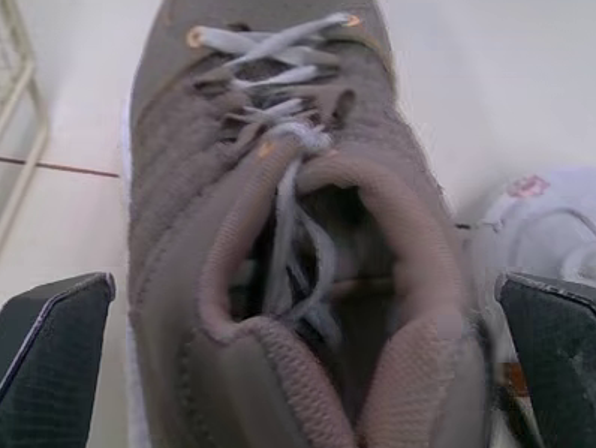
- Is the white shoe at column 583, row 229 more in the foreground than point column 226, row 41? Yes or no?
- no
